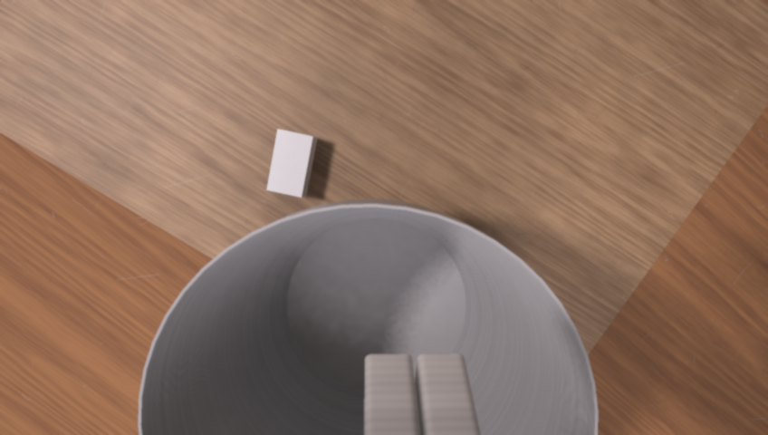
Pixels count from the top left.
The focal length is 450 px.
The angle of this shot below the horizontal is 83°.
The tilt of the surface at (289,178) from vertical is 90°.
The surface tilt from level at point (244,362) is 78°.
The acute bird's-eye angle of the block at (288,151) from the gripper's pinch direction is 78°.
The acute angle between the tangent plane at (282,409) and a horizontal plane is 78°.
